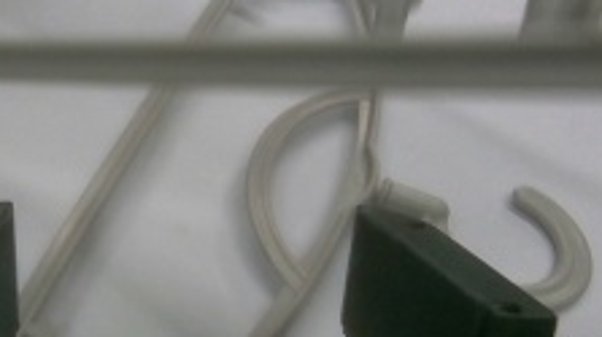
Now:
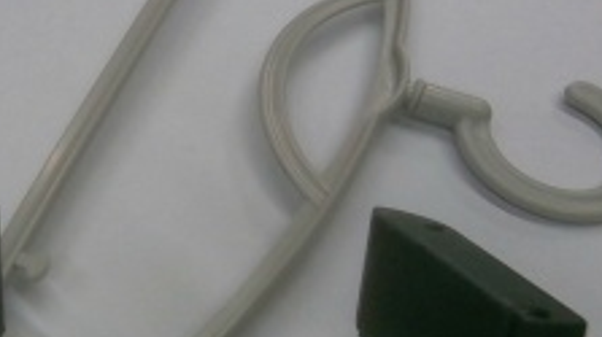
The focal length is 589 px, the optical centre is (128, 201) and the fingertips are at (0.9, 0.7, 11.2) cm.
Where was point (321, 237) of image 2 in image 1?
[299, 317]
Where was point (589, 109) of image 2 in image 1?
[533, 210]
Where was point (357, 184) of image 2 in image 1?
[331, 271]
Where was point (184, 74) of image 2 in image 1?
[180, 160]
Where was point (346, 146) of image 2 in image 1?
[322, 236]
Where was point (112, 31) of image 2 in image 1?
[116, 115]
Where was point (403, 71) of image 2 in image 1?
[373, 169]
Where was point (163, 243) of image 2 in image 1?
[158, 319]
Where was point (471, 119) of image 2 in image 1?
[431, 218]
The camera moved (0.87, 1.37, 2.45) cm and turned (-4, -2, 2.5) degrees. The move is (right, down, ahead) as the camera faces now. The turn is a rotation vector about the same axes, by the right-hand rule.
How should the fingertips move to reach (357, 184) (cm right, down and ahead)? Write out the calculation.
Same point in image 1: (331, 271)
Lens distortion: small
Without the rotation = (331, 271) rotated by (4, 2, -2.5) degrees = (355, 221)
Disparity in y = 221 − 184 = 37 px
Pixels from centre = 221 − 201 = 20 px
Depth = (focal length × move down − pixels from centre × move ahead) / disparity = (589 × 1.37 − 20 × 2.45) / 37 = (806.93 − 49) / 37 = 757.93 / 37 = 20.5 cm
Right of the camera = (x − centre x) × depth / focal length = (357 − 128) × 20.5 / 589 = 8.0 cm
Down from the camera = (y − centre y) × depth / focal length = (184 − 201) × 20.5 / 589 = -0.6 cm
Offset = (right, down, depth) − fingertips = (8.0, -0.6, 20.5) − (0.9, 0.7, 11.2) = (7.1, -1.3, 9.3) cm
Is that point where the fingertips would close? no
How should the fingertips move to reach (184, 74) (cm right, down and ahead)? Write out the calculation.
Same point in image 1: (180, 160)
Lens distortion: small
Without the rotation = (180, 160) rotated by (4, 2, -2.5) degrees = (198, 115)
Disparity in y = 115 − 74 = 41 px
Pixels from centre = 115 − 201 = -86 px
Depth = (focal length × move down − pixels from centre × move ahead) / disparity = (589 × 1.37 − (-86) × 2.45) / 41 = (806.93 − (-210.7)) / 41 = 1017.63 / 41 = 24.8 cm
Right of the camera = (x − centre x) × depth / focal length = (184 − 128) × 24.8 / 589 = 2.4 cm
Down from the camera = (y − centre y) × depth / focal length = (74 − 201) × 24.8 / 589 = -5.3 cm
Offset = (right, down, depth) − fingertips = (2.4, -5.3, 24.8) − (0.9, 0.7, 11.2) = (1.5, -6.0, 13.6) cm
Is that point where the fingertips would close? no
